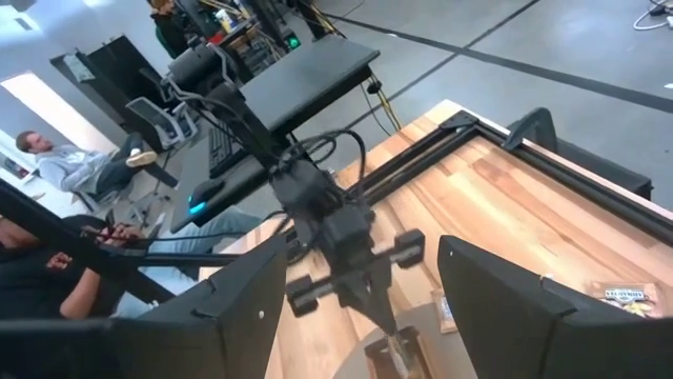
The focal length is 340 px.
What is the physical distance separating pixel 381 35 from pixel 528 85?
7.983ft

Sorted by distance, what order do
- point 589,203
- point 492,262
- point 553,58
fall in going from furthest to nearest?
point 553,58, point 589,203, point 492,262

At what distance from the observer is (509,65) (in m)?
2.29

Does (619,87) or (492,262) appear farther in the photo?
(619,87)

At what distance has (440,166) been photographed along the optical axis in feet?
2.23

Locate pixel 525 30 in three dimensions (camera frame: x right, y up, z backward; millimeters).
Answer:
(1425, 1196, -2505)

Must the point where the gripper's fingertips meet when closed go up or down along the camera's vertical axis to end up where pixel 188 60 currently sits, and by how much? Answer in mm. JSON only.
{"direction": "up", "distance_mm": 203}

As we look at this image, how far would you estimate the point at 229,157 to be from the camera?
105.4 cm

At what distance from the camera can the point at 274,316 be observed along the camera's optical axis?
9.2cm

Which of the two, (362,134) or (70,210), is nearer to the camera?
(362,134)

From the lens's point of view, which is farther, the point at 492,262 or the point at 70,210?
the point at 70,210

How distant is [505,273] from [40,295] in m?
1.67

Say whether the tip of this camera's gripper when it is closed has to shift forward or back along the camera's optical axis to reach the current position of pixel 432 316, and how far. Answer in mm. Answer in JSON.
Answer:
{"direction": "forward", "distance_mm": 364}

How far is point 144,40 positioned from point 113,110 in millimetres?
1046

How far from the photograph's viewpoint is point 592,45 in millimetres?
1998

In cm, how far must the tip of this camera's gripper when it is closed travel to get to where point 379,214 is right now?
57.6

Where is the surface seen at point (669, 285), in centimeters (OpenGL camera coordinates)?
(36.3, -10.2, -36.5)

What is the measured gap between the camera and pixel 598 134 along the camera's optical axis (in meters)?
1.56

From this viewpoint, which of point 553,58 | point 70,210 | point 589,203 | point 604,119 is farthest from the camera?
point 70,210

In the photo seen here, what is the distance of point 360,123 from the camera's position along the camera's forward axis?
2.66 meters

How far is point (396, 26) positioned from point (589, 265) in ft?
13.43

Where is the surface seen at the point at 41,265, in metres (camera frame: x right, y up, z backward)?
(-1.118, -0.285, -1.291)

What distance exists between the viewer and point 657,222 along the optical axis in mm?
401

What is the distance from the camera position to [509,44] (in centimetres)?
246.7

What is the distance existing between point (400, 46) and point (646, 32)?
80.07 inches

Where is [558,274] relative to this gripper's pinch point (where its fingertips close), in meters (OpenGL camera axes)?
(0.276, -0.087, -0.320)
